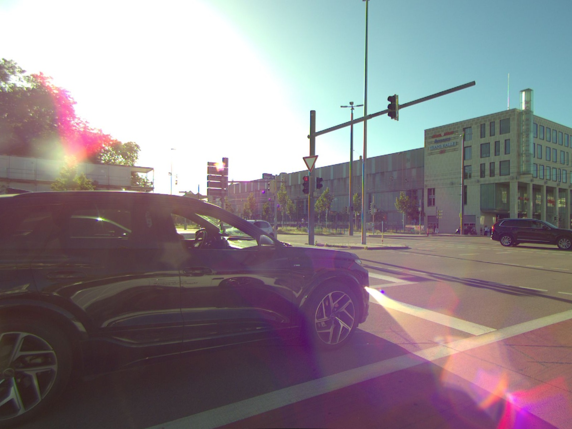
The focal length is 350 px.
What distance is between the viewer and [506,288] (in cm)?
728

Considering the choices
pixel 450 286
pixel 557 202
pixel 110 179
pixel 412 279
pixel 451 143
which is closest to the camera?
pixel 450 286

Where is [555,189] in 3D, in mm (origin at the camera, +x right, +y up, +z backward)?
(52449, 4669, -67304)

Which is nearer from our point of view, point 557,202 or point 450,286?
point 450,286

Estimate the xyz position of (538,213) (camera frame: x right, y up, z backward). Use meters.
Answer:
(47.16, 0.26, -64.44)

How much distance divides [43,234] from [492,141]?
72.0 metres

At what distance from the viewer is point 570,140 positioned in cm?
7125

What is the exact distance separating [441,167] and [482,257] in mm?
62281

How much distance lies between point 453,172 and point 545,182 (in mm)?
16727

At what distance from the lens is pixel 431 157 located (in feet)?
235

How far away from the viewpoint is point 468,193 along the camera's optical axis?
65.2 meters

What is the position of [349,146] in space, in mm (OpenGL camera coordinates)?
(7386, 7598, -40614)

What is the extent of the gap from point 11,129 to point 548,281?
59.4 meters

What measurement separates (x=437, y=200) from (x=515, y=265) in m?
63.8

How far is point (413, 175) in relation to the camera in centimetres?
7558

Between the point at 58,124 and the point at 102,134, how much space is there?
18.7 m

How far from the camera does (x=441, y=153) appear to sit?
2756 inches

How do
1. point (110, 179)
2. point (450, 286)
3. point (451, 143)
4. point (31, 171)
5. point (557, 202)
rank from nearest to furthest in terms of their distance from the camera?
point (450, 286), point (31, 171), point (110, 179), point (451, 143), point (557, 202)

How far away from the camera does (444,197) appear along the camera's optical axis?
69198mm

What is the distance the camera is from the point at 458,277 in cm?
864

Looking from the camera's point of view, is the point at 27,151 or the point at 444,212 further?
the point at 444,212

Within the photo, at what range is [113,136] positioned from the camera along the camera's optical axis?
2677 inches

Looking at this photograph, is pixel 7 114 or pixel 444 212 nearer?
pixel 7 114
